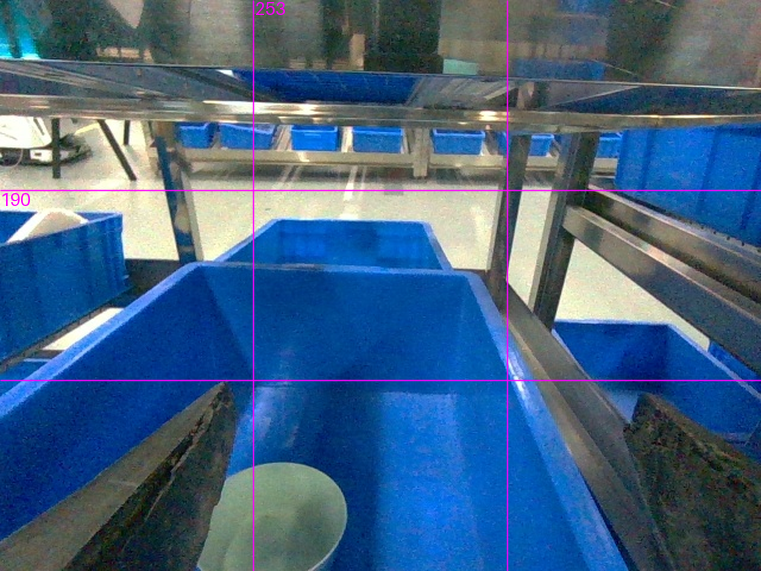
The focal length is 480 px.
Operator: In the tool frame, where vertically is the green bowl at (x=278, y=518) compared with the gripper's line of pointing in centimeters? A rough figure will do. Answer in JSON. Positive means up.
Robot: {"up_cm": -32}
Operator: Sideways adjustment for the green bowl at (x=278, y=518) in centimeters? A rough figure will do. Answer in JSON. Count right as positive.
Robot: {"right_cm": -11}
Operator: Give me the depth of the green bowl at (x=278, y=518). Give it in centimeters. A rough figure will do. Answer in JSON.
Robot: {"value_cm": 43}
